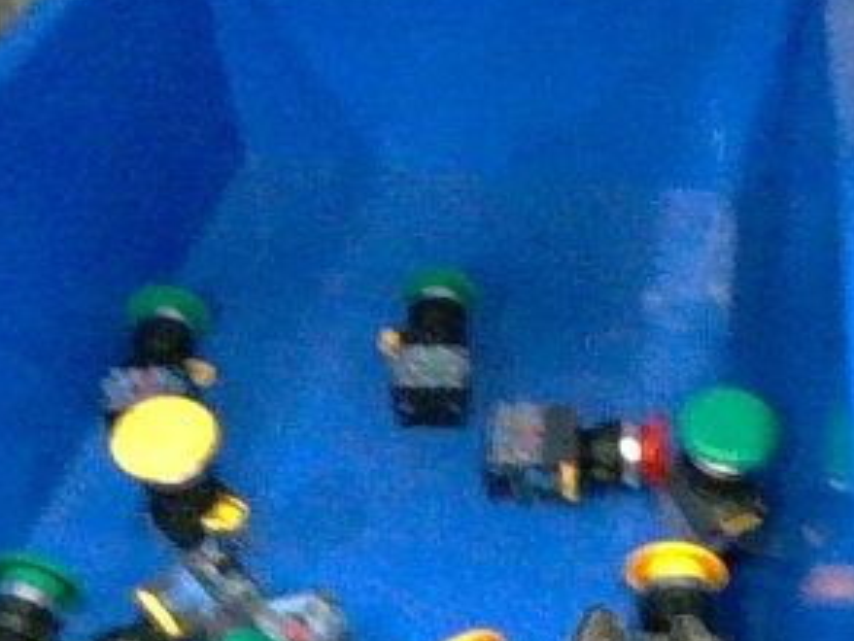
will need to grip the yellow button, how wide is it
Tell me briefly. About 4 centimeters.
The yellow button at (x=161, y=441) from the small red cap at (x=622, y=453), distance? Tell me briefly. My estimate is 19 centimeters.
